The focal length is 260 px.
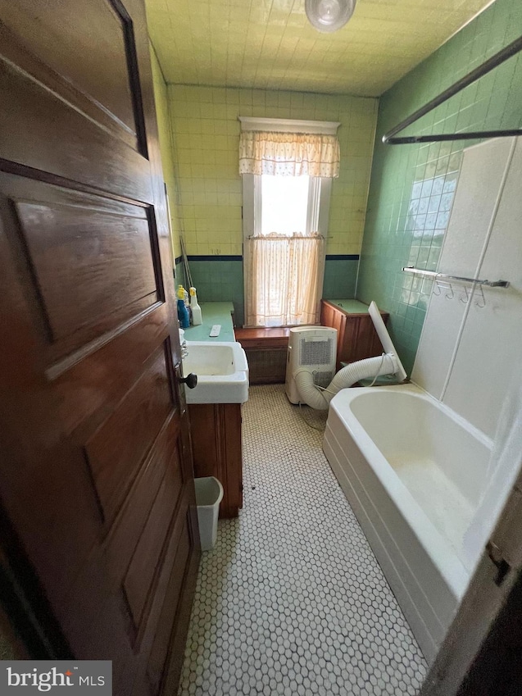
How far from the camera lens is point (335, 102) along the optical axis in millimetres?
2207

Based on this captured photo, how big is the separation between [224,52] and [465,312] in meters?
2.22

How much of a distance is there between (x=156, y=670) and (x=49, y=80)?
1198 mm

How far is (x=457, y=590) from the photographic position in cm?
84

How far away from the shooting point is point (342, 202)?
2.47 meters

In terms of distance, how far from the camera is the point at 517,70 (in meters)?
1.21

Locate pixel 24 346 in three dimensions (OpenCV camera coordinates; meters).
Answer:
(-0.26, 0.00, 0.29)

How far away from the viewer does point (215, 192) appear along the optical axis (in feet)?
7.59

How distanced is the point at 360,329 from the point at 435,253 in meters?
0.76

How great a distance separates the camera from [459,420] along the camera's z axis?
4.98ft

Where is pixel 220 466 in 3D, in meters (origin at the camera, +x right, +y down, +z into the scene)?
(-0.20, 0.58, 1.29)

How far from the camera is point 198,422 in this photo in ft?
3.94

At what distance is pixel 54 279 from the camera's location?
0.34 metres

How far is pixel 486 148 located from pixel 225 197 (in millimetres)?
1798

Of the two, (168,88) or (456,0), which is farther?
(168,88)

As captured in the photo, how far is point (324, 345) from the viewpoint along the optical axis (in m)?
2.16

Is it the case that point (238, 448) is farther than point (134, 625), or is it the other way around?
point (238, 448)

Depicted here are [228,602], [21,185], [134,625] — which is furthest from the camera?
[228,602]

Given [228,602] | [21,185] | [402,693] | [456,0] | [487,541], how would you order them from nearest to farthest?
[21,185] < [487,541] < [402,693] < [228,602] < [456,0]

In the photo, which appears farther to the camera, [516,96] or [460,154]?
[460,154]

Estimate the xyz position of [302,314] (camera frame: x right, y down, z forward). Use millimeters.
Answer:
(436, -352, 2747)

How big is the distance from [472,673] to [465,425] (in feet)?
4.20

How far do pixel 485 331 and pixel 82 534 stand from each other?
1.80 meters
